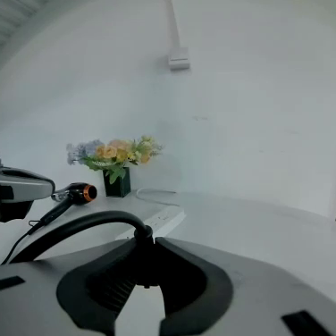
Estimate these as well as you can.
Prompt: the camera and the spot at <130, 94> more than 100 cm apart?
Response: No

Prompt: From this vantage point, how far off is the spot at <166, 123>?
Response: 57 cm

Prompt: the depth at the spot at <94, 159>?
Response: 39 cm

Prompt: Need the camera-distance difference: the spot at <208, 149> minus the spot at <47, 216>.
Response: 26 cm

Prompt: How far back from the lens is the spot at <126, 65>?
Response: 55 cm

